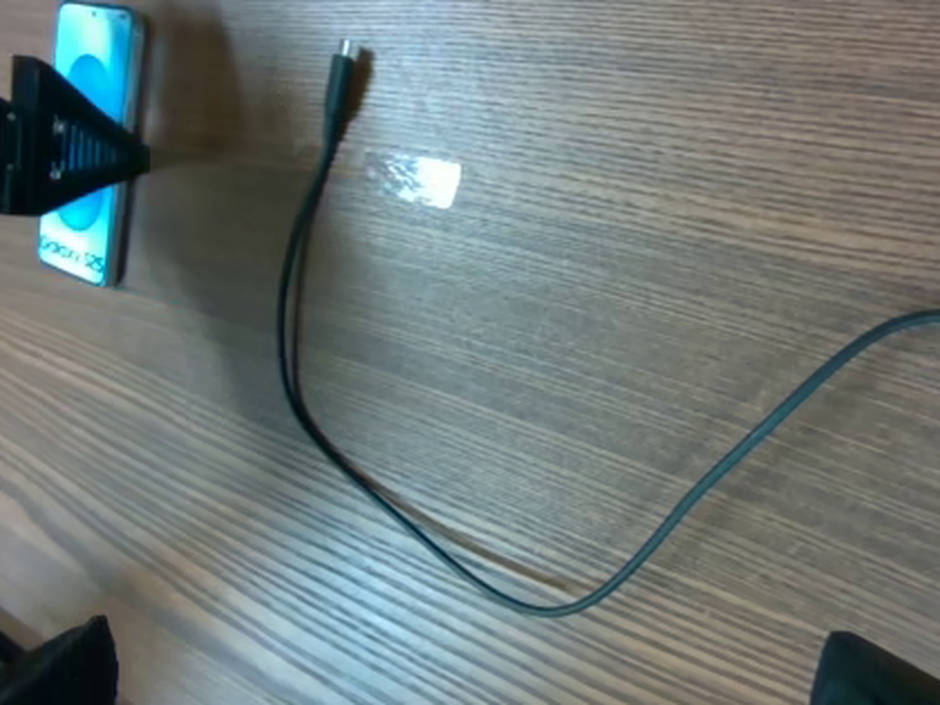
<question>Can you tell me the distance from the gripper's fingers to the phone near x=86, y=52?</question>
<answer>415 millimetres.</answer>
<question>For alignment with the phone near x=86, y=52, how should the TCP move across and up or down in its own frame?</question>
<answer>204 millimetres left and 81 millimetres up.</answer>
